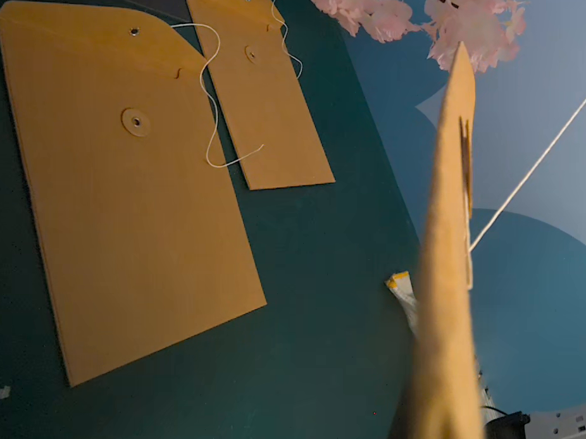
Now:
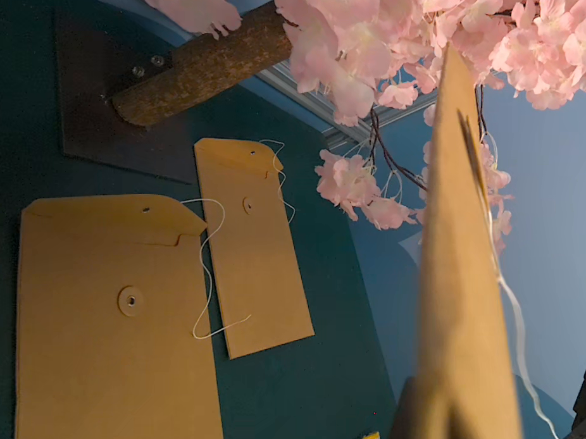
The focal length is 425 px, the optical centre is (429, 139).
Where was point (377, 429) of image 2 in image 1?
[405, 268]
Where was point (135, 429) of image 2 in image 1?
[160, 233]
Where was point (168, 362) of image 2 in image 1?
[186, 182]
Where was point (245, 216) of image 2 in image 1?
[250, 64]
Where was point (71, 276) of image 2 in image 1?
[66, 88]
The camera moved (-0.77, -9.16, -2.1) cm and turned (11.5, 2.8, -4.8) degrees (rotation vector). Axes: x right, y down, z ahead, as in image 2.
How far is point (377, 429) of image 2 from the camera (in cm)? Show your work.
In image 1: (405, 268)
Lens distortion: small, but non-square pixels can throw off triangulation
Estimated depth ≈ 67.1 cm
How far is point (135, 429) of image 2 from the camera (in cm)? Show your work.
In image 1: (160, 233)
Lens distortion: small, but non-square pixels can throw off triangulation
Estimated depth ≈ 32.1 cm
